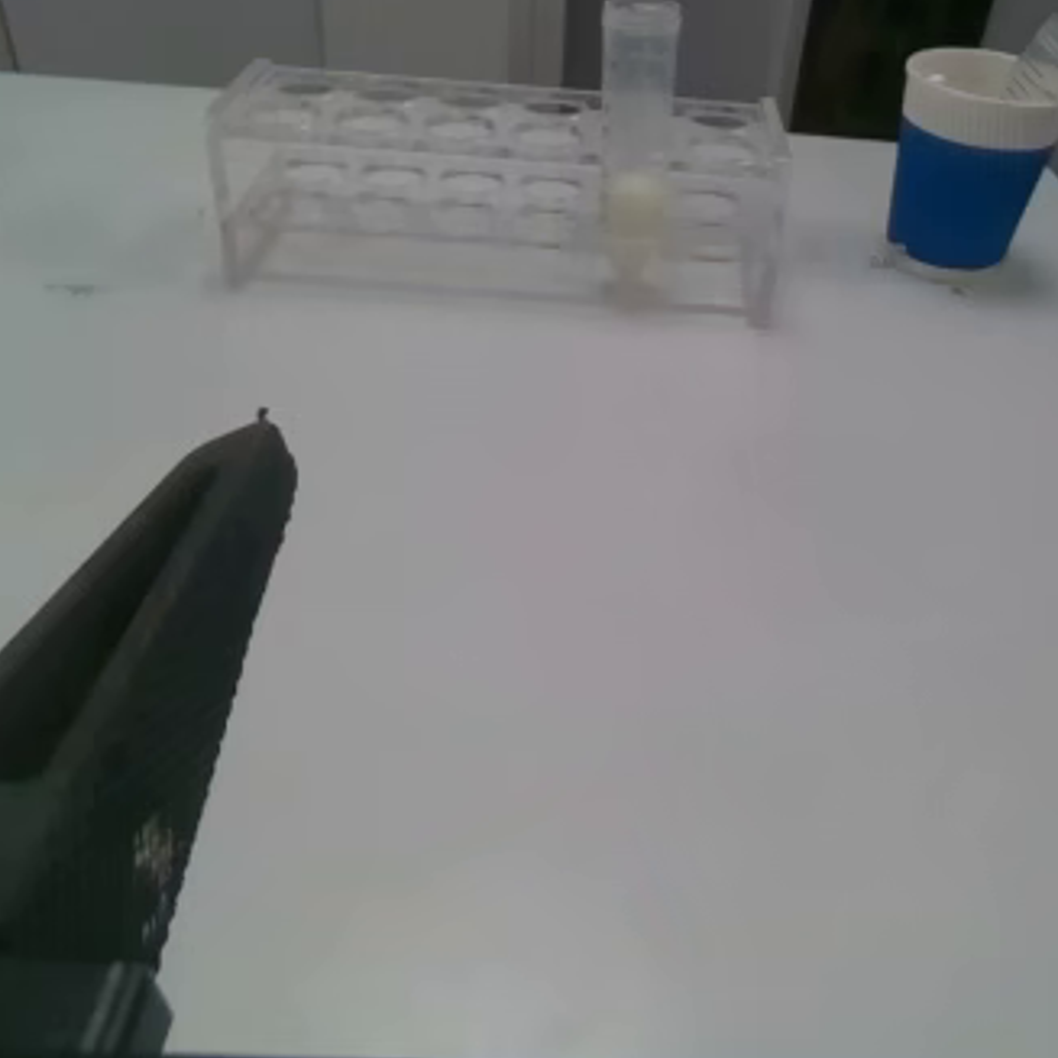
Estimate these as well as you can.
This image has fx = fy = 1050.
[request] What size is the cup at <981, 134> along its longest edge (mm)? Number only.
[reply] 102
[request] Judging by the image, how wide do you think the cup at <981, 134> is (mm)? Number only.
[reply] 64
